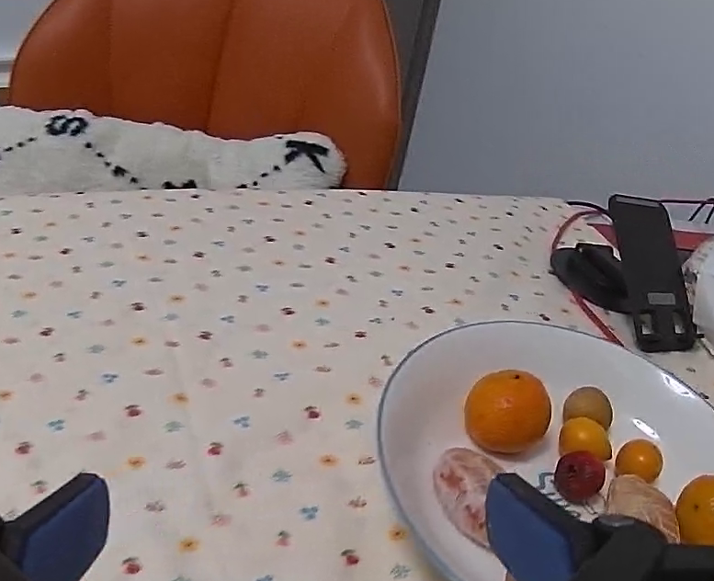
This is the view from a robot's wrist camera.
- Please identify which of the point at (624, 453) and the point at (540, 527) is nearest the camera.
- the point at (540, 527)
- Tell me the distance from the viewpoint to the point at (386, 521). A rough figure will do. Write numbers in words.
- twenty-eight centimetres
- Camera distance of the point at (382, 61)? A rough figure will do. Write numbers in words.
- seventy-three centimetres
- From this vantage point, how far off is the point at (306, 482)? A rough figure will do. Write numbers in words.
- thirty centimetres
